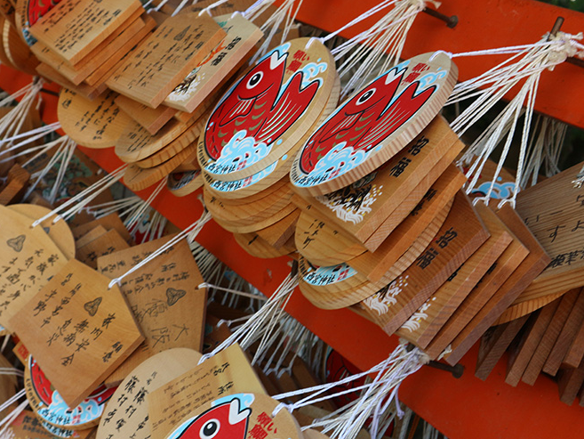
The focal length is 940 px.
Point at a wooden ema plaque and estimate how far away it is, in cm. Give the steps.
Position in the image: (373, 124)
Opposite edges: (295, 186), (452, 61)
Span in the image = √((452 - 295)² + (186 - 61)²) = 201 px
Real span ≈ 9.6 cm
Depth = focal length × real span / span in the image = 940 × 9.6 / 201 = 44.9 cm
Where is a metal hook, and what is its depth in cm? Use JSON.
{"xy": [433, 11], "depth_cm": 54.5}
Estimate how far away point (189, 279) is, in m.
0.643
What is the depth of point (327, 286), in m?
0.482
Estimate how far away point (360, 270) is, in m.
0.462
